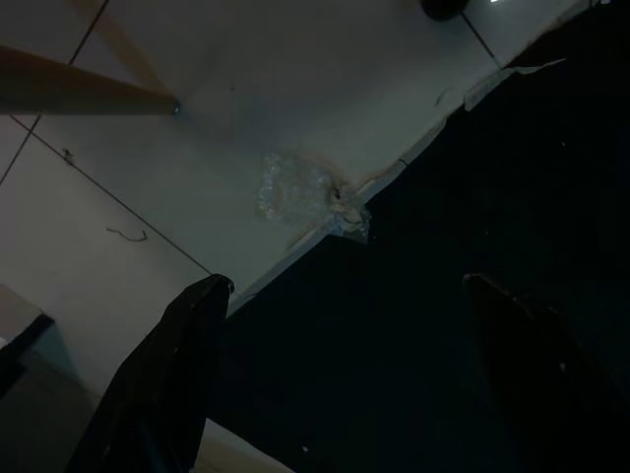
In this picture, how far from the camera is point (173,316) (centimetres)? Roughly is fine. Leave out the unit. 8
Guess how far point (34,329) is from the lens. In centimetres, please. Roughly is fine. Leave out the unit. 85
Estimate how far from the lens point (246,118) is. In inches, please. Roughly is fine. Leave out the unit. 24
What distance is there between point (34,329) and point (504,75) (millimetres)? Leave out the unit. 999
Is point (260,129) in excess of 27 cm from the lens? Yes.
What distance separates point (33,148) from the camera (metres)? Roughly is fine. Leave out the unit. 0.68
